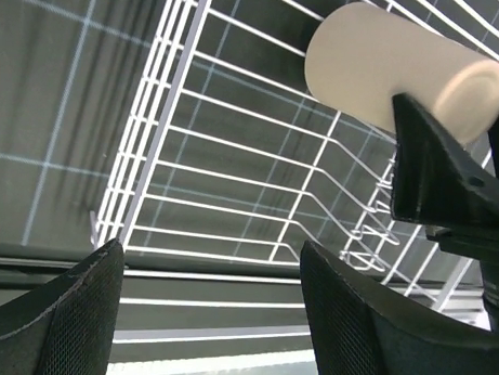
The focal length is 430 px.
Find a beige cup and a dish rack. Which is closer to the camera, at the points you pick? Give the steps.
Beige cup: pixel (367, 54), depth: about 28.9 cm
Dish rack: pixel (319, 186), depth: about 46.6 cm
Compare the depths: 28.9 < 46.6
Answer: beige cup
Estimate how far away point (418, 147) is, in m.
0.25
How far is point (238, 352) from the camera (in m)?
0.53
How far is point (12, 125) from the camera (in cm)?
29.7
